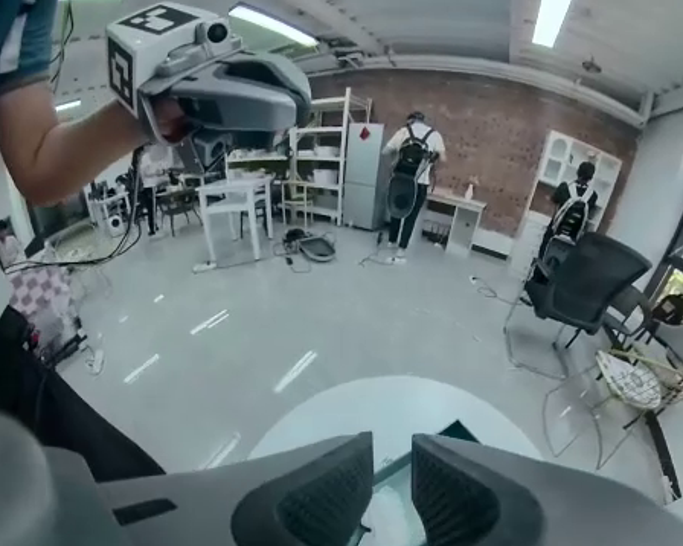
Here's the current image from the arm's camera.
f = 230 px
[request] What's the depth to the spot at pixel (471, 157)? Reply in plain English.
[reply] From the lens, the spot at pixel (471, 157) is about 3.187 m away.
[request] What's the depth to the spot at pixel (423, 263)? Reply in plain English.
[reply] From the lens, the spot at pixel (423, 263) is about 2.852 m away.
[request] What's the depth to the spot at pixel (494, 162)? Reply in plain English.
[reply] From the lens, the spot at pixel (494, 162) is about 3.009 m away.
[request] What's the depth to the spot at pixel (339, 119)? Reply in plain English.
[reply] From the lens, the spot at pixel (339, 119) is about 4.247 m away.
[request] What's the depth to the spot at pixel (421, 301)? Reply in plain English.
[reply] From the lens, the spot at pixel (421, 301) is about 2.047 m away.
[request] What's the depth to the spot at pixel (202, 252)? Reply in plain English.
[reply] From the lens, the spot at pixel (202, 252) is about 3.141 m away.
